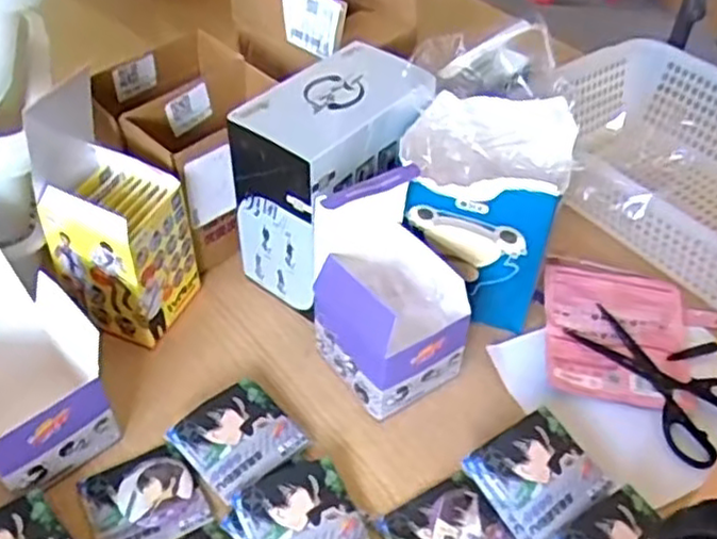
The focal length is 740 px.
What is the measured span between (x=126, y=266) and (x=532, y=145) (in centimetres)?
36.7

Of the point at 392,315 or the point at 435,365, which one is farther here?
the point at 435,365

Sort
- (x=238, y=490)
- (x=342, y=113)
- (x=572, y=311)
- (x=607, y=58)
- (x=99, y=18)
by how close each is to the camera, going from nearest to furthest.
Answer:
(x=238, y=490) < (x=342, y=113) < (x=572, y=311) < (x=607, y=58) < (x=99, y=18)

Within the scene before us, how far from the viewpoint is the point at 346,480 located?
0.60 metres

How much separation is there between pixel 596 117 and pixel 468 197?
0.40 metres

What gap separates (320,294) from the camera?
635 millimetres

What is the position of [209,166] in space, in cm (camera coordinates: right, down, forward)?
(-13.9, -9.5, 68.8)

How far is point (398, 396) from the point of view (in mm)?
628

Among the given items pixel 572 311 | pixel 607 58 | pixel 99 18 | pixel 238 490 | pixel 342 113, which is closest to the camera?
pixel 238 490

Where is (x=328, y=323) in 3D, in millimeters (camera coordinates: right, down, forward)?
(-26, 47, 644)

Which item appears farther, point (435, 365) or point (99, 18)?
point (99, 18)

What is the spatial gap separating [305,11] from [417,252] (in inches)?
12.78

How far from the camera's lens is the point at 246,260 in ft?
2.43

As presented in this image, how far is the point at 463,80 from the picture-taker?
70.8 centimetres

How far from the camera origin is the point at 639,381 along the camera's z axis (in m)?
0.66

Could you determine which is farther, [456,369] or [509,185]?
[456,369]

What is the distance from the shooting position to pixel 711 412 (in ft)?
2.10

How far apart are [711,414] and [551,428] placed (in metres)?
0.16

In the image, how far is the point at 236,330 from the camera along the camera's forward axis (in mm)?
714

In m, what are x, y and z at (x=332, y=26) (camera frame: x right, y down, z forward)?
(-0.027, -0.254, 0.775)

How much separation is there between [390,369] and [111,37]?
0.81 metres

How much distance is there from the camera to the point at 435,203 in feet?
2.08

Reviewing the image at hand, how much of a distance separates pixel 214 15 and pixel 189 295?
605 millimetres
